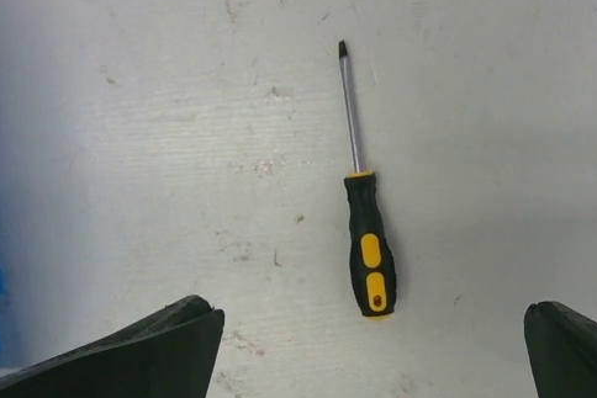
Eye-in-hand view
> remaining end effector advance to the screwdriver at (371, 266)?
[a] 6.3cm
[b] 4.0cm
[c] 2.6cm
[d] 9.9cm
d
